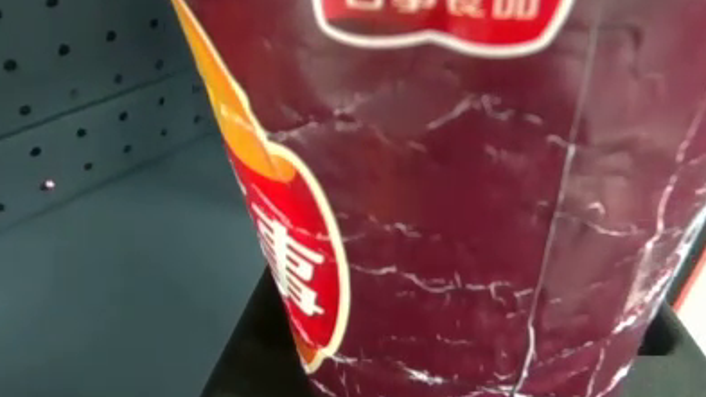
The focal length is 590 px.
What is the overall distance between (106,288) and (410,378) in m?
0.29

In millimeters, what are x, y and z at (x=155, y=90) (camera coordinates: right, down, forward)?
(-112, -62, 350)

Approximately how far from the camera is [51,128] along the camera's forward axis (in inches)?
12.33

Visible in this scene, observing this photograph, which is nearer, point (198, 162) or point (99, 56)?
point (99, 56)

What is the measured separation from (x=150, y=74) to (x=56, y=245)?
105 millimetres

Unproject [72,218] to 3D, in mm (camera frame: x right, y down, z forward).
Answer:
(-157, 11, 345)

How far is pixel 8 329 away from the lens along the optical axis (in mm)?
288

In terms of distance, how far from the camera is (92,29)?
30.2 cm

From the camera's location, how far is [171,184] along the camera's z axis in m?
0.38

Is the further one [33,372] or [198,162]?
[198,162]

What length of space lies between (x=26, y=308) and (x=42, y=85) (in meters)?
0.11

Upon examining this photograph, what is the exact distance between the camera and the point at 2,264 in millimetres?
314

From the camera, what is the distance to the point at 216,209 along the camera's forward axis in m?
0.37

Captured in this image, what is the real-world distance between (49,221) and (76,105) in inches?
2.73

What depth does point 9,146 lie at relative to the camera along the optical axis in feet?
0.99

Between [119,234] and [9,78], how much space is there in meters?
0.10

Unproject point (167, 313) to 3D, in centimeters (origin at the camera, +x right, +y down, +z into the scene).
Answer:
(-9.3, 5.8, 30.8)

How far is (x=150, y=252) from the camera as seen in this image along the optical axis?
33.5cm

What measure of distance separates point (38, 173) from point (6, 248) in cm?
4.2

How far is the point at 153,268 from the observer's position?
32.8cm
